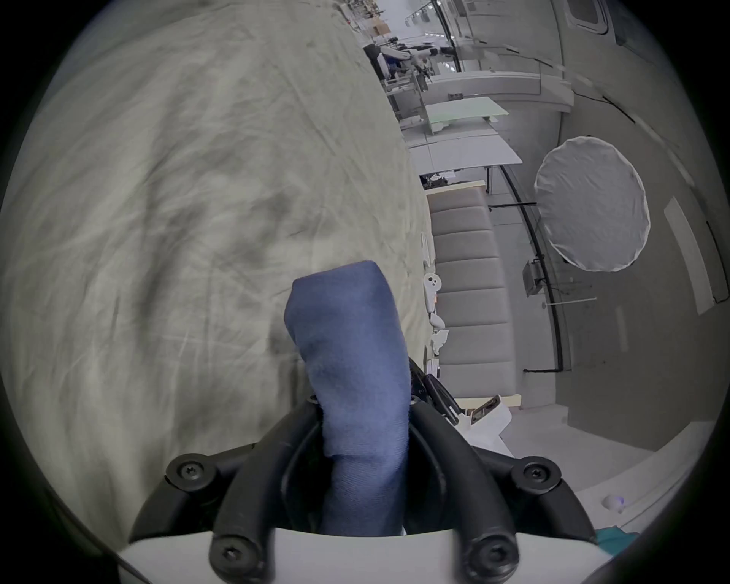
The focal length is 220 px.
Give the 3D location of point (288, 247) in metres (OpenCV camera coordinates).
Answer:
(-0.052, -0.031, 0.140)

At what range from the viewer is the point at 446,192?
1.127m

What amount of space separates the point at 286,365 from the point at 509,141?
8379mm

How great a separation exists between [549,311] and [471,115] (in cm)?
552.5

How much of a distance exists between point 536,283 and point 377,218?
649.6 centimetres

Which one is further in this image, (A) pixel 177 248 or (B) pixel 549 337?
(B) pixel 549 337

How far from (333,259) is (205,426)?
6.36 inches

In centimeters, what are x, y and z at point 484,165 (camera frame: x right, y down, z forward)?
(149.4, -161.1, 215.1)

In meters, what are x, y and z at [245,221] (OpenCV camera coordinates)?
(-0.067, -0.040, 0.106)

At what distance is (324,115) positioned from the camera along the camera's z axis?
187mm

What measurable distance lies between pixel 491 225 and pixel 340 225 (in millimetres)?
1046

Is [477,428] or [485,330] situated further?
[485,330]

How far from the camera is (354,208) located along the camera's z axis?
246mm

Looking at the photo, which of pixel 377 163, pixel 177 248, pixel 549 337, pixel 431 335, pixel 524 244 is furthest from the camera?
pixel 524 244

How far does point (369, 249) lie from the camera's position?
0.281 meters

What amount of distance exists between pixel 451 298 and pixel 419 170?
93.22 inches

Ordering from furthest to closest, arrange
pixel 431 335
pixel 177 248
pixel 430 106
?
pixel 430 106 → pixel 431 335 → pixel 177 248

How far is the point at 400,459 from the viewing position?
6.3cm

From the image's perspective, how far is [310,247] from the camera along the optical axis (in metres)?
0.163

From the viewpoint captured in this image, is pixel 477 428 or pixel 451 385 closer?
pixel 477 428

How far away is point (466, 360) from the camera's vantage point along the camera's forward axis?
823 mm

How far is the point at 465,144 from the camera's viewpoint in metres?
2.521

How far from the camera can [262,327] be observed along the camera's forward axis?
0.116m
